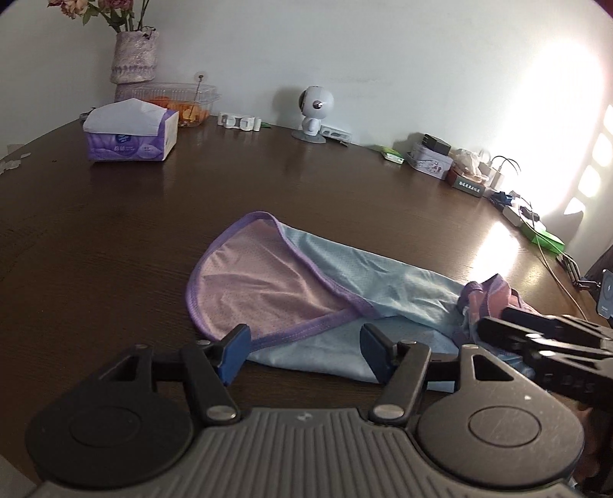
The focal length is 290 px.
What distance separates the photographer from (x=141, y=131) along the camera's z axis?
0.33 meters

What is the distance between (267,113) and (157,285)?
2.045 feet

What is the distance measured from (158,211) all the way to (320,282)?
19.5 centimetres

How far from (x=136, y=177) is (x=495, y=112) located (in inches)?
34.70

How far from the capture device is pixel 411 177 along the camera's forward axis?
1.972 feet

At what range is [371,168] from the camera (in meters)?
0.57

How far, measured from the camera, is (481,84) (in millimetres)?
569

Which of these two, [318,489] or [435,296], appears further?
[435,296]

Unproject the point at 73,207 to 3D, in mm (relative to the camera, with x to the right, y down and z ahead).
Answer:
(-277, -61, 254)

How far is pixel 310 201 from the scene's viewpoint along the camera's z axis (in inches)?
14.92

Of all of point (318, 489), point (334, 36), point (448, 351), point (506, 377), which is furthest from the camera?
point (334, 36)

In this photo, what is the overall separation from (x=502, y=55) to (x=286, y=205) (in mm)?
768

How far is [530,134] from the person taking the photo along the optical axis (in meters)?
0.62

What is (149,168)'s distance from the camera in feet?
1.18

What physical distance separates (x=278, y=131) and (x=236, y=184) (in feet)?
1.13

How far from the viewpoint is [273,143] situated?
21.81 inches

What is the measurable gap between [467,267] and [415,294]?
149 mm

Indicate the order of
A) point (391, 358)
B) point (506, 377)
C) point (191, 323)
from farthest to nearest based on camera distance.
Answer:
point (191, 323) → point (391, 358) → point (506, 377)

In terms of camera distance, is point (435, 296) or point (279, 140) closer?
point (435, 296)

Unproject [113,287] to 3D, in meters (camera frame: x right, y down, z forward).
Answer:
(-0.155, 0.023, 0.194)

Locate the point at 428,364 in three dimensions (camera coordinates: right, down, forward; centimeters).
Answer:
(4.2, 3.6, 8.5)

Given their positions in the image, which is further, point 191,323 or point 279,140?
point 279,140

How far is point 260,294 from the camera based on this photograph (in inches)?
8.98
